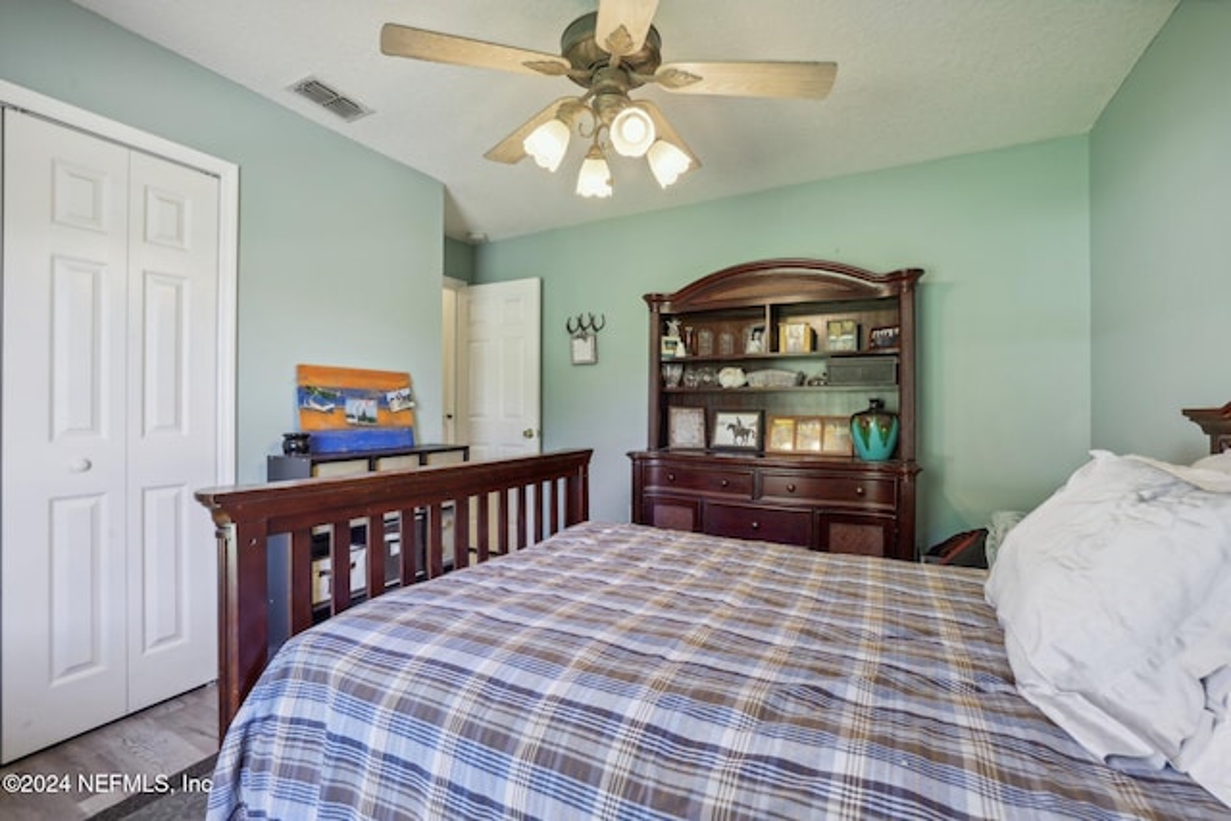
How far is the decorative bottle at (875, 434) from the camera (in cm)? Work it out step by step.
Edge pixels: (874, 398), (874, 462)
True size ≈ 34.0 cm
Size in pixels = 462 − 398 = 64 px
Focal length ≈ 550 px
Depth = focal length × true size / size in pixels = 550 × 34.0 / 64 = 292.2 cm
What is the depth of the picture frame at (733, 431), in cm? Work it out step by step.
Edge pixels: (711, 431), (763, 431)
True size ≈ 32.6 cm
Size in pixels = 763 − 711 = 52 px
Depth = focal length × true size / size in pixels = 550 × 32.6 / 52 = 344.8 cm
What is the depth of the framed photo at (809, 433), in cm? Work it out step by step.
Edge pixels: (809, 417), (809, 454)
True size ≈ 21.7 cm
Size in pixels = 454 − 417 = 37 px
Depth = focal length × true size / size in pixels = 550 × 21.7 / 37 = 322.6 cm
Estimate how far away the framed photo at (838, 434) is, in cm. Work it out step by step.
Edge pixels: (838, 417), (838, 456)
True size ≈ 22.7 cm
Size in pixels = 456 − 417 = 39 px
Depth = focal length × true size / size in pixels = 550 × 22.7 / 39 = 320.1 cm
